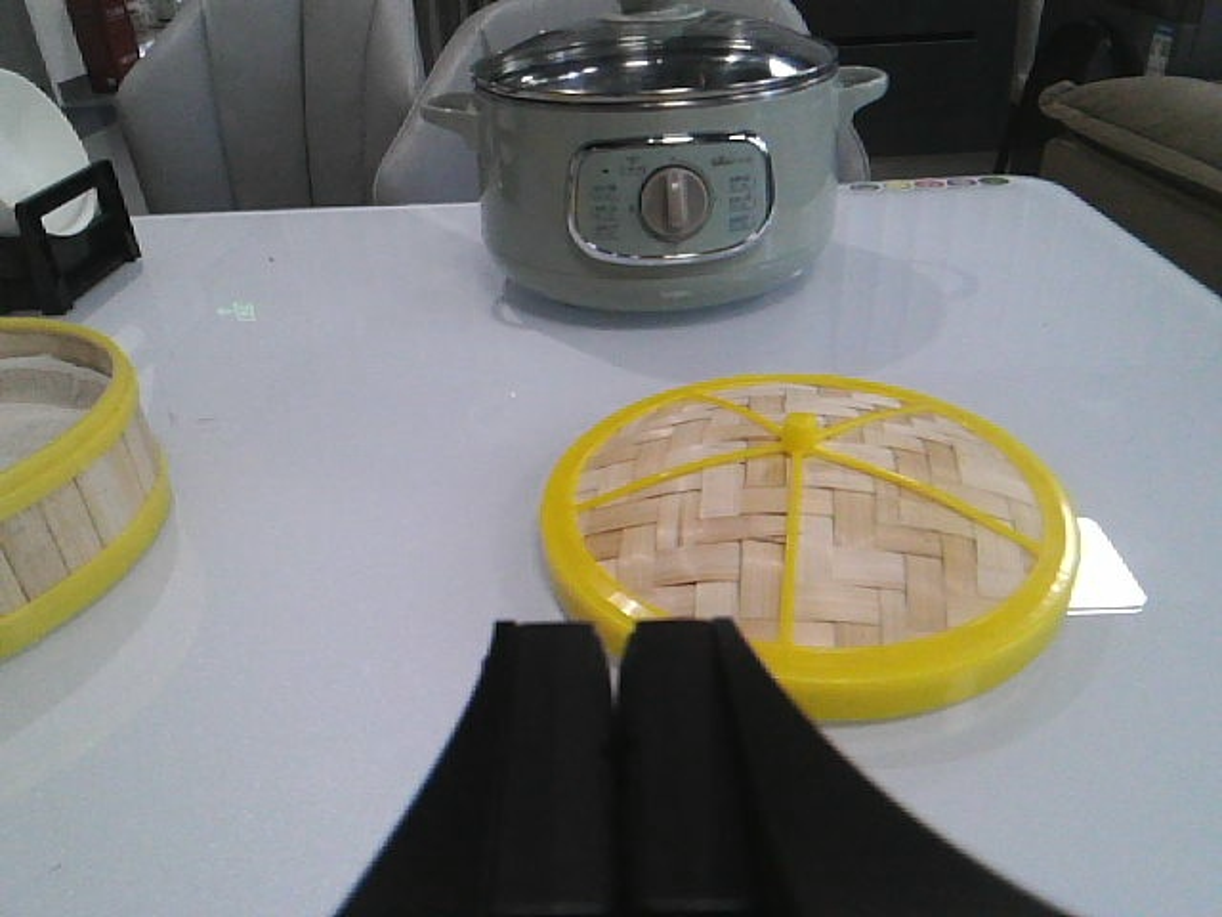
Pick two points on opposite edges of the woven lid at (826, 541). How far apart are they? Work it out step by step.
Actual size ≈ 20.9 cm
Endpoints: (566, 454), (1059, 619)
Size in the image = √((1059 − 566)² + (619 − 454)²) = 520 px
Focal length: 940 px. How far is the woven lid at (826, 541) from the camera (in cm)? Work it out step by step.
Distance = focal length × actual size / size in the image = 940 × 20.9 / 520 = 37.8 cm
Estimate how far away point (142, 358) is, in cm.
59.7
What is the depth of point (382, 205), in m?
0.911
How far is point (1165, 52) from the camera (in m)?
1.589
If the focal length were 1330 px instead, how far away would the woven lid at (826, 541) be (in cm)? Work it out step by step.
Distance = focal length × actual size / size in the image = 1330 × 20.9 / 520 = 53.5 cm
